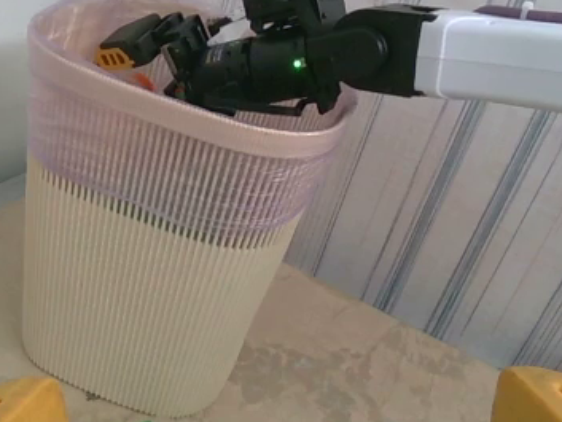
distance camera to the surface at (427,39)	391 mm
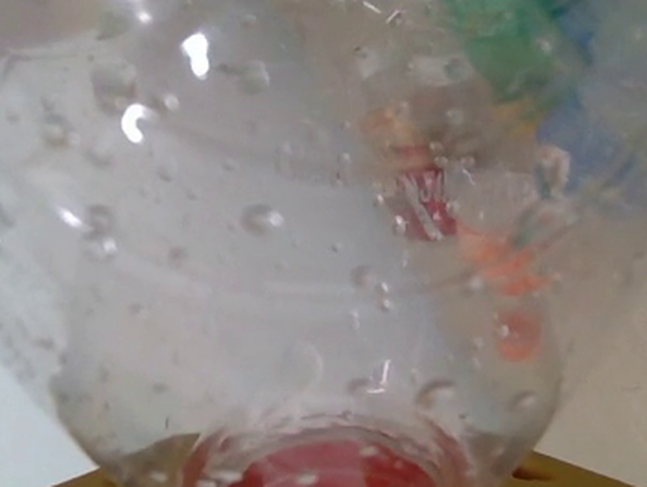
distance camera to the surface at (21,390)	676 mm
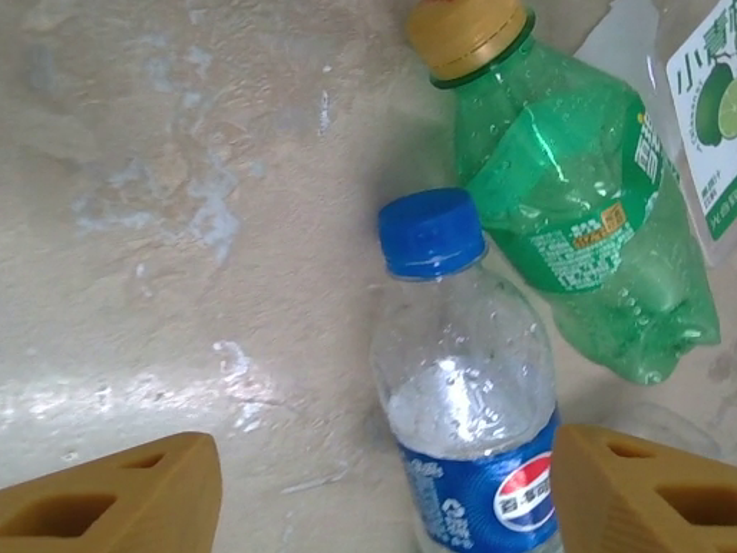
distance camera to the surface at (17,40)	115 mm
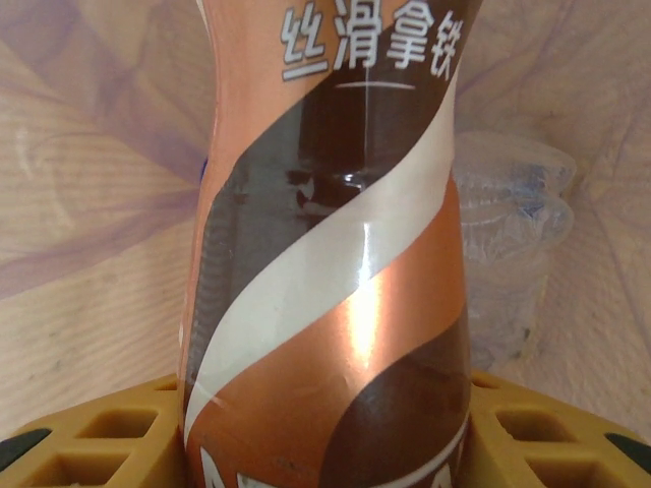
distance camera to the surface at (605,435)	63 mm
